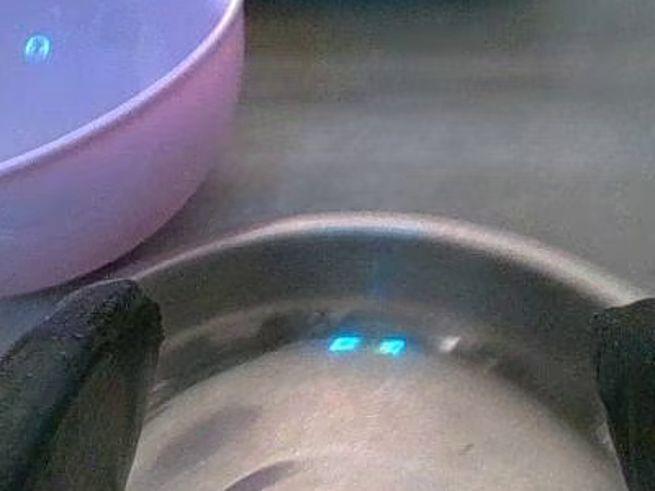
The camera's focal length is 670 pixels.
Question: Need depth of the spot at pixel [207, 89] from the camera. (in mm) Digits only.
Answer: 151

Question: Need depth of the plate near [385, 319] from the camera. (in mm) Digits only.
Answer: 148

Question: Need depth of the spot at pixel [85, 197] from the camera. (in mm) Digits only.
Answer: 135

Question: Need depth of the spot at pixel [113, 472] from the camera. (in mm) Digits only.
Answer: 78

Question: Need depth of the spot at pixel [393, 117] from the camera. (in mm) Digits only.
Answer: 223

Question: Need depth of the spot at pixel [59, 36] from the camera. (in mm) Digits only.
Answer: 217

